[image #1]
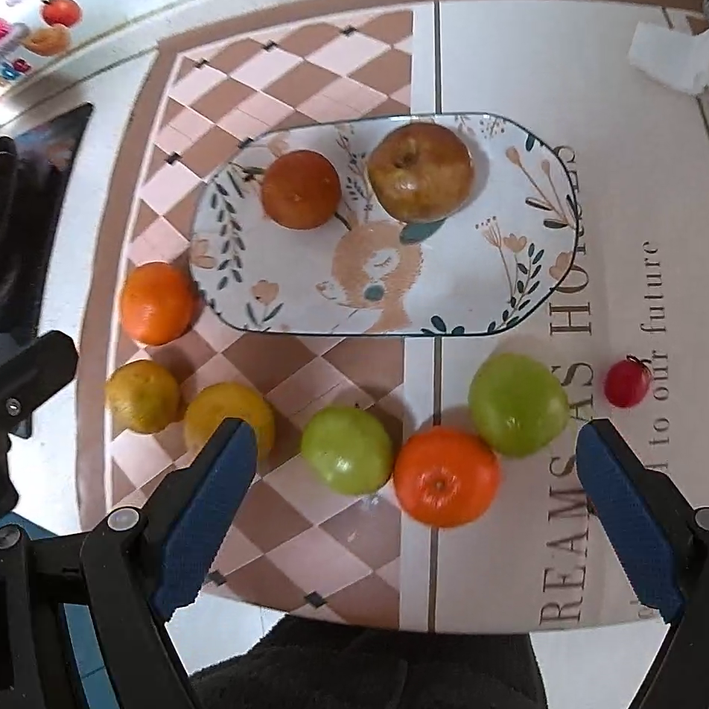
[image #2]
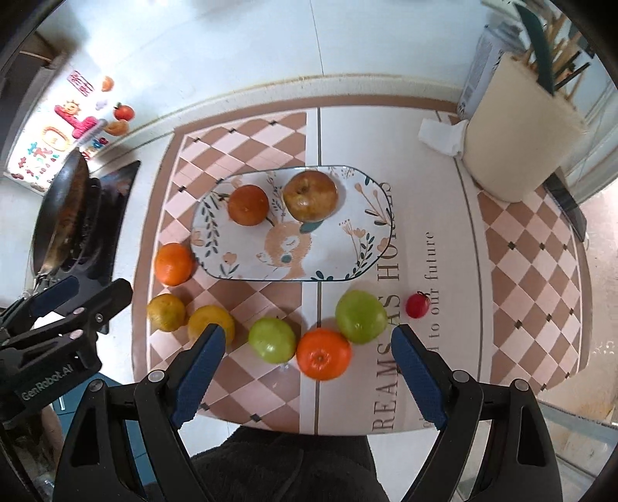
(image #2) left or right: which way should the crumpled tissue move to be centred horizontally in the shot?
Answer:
left
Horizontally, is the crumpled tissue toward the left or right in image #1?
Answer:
right
